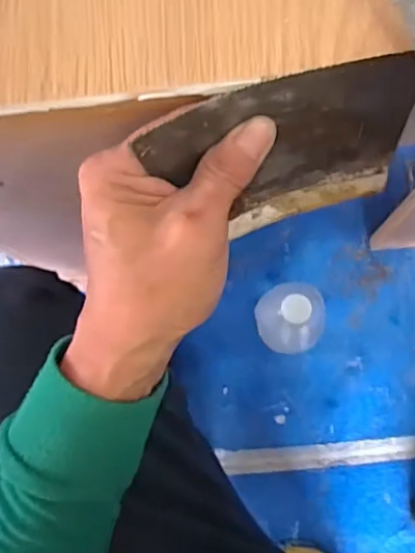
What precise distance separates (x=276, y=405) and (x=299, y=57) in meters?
0.646

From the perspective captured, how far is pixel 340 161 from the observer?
31.9 cm

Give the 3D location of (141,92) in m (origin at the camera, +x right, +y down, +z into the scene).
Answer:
(-0.030, -0.089, 0.270)

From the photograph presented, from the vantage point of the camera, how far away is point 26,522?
0.301 meters

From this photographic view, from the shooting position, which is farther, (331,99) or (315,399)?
(315,399)

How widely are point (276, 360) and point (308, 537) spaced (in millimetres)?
234

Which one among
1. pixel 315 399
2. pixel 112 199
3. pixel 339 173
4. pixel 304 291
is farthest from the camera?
pixel 315 399

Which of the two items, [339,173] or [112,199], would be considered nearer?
[112,199]

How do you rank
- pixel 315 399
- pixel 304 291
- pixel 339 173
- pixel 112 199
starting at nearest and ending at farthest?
pixel 112 199, pixel 339 173, pixel 304 291, pixel 315 399

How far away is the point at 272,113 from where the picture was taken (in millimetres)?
277

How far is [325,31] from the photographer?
26.7 cm

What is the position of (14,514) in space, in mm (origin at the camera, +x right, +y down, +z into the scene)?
(-91, 111, 302)

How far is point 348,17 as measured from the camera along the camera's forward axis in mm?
267

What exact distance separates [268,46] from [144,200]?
3.74 inches

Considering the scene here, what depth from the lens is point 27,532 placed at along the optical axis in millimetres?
302

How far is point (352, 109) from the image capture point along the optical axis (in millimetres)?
284

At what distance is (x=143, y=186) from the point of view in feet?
0.877

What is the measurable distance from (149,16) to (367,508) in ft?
2.429

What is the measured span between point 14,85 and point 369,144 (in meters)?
0.185

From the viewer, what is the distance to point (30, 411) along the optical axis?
306 millimetres

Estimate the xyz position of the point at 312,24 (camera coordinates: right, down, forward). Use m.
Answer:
(0.052, -0.124, 0.268)

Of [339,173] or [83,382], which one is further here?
[339,173]

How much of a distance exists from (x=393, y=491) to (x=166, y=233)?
27.40 inches
